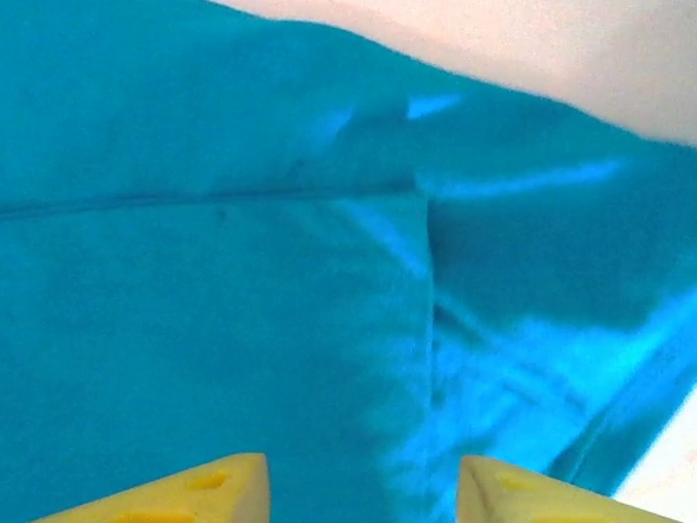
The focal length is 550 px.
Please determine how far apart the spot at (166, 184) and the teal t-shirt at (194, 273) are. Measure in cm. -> About 2.6cm
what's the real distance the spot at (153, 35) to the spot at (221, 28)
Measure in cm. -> About 1.8cm
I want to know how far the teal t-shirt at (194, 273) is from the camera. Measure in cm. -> About 15.4cm
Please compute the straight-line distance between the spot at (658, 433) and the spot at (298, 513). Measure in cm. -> About 11.3cm
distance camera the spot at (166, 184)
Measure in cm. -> About 15.3cm
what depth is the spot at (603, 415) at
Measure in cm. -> About 16.0cm
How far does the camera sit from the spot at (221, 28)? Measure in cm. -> About 15.0cm
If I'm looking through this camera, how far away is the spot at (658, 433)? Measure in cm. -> About 16.4cm
